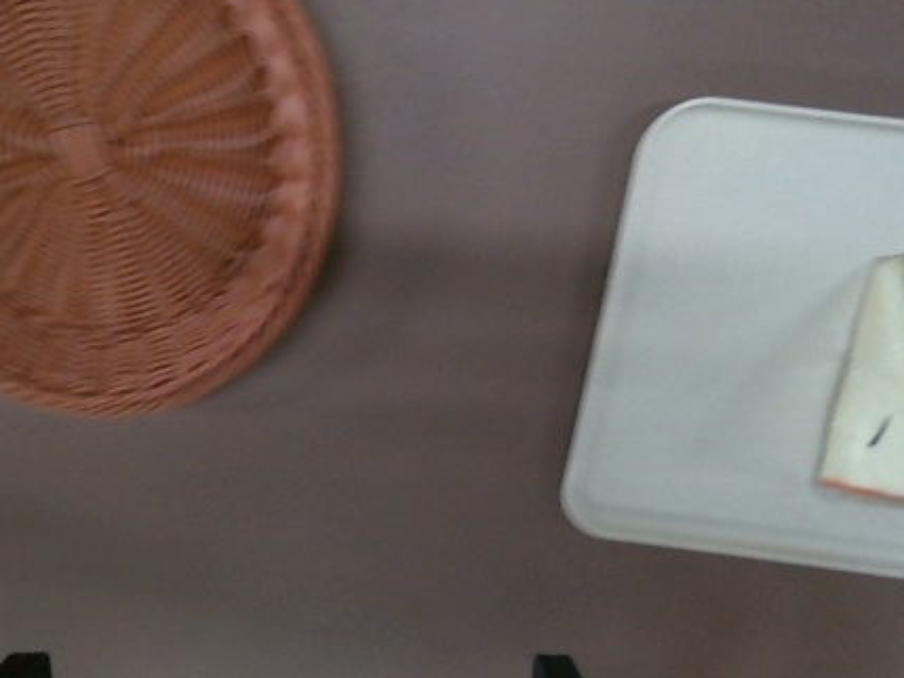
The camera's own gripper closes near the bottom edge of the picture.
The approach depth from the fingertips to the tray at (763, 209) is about 30.6 centimetres.
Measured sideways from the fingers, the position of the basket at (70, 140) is 14.9 centimetres left.
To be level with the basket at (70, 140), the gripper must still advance 32.6 centimetres.
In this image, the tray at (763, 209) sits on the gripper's right.
